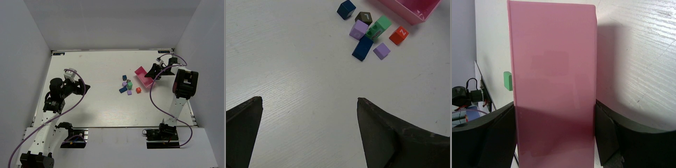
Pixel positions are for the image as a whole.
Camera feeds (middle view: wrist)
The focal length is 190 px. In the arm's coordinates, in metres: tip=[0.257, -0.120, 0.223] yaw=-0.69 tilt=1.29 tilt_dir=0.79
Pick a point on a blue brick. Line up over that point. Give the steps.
Blue brick: pixel (362, 48)
Where the gripper would land: (278, 133)
Offset right in the picture ≈ 0.176 m
Offset up in the picture ≈ 0.196 m
Picture right, in the arm's axes = (cos(yaw), sin(yaw)) = (cos(-0.69), sin(-0.69)) = (0.771, -0.637)
Picture up, in the arm's axes = (-sin(yaw), cos(yaw)) = (0.637, 0.771)
Move = offset right × picture right + offset up × picture up = 0.176 × (0.771, -0.637) + 0.196 × (0.637, 0.771) = (0.261, 0.039) m
Target = tip + move = (0.257, -0.120) + (0.261, 0.039) = (0.518, -0.081) m
Distance to move = √(0.261² + 0.039²) = 0.264 m
Lined up already (within 0.02 m)? 0.264 ≥ 0.02, so no
